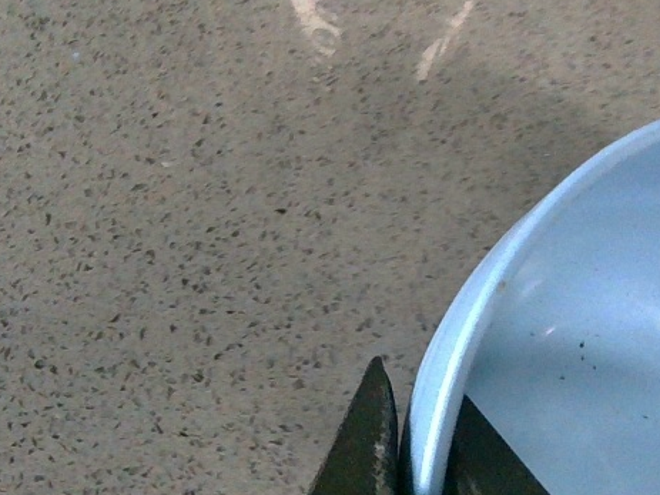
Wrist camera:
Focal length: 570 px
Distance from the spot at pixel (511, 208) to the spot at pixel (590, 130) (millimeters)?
Around 46 mm

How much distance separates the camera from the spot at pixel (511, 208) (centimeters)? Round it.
Around 19 cm

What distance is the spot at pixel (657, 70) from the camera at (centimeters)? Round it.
Around 21 cm

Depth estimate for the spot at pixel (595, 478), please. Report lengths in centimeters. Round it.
Around 13 cm

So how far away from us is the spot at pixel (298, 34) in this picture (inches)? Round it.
Around 8 in

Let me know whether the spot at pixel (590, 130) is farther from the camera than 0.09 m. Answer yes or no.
Yes

